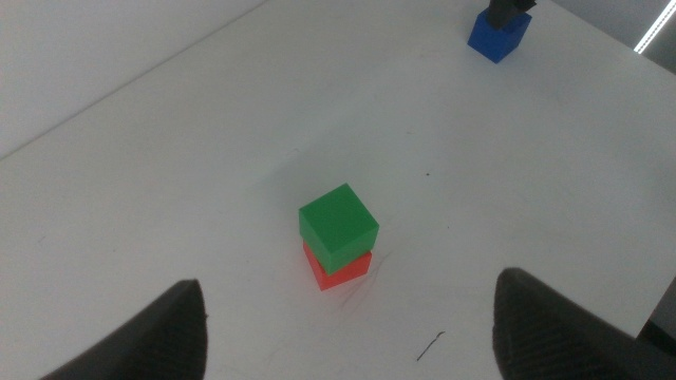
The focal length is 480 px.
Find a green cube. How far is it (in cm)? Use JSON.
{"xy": [339, 225], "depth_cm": 40.7}
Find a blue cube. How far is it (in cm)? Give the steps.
Pixel: (493, 42)
Endpoints: (476, 21), (519, 42)
Apparent size = sqrt((519 - 476)^2 + (42 - 21)^2) = 48 px
Physical size: about 6.3 cm
Depth = focal length * physical size / apparent size = 480 * 6.3 / 48 = 63.0 cm
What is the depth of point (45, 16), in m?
0.482
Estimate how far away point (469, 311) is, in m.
0.477
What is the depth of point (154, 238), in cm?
51.8
